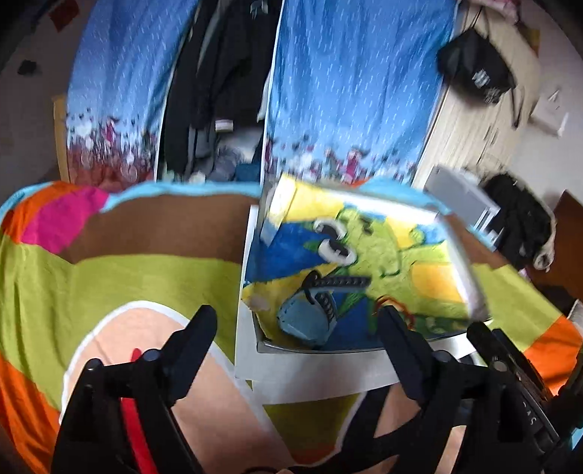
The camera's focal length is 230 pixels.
white box (x, y):
(x=312, y=362)
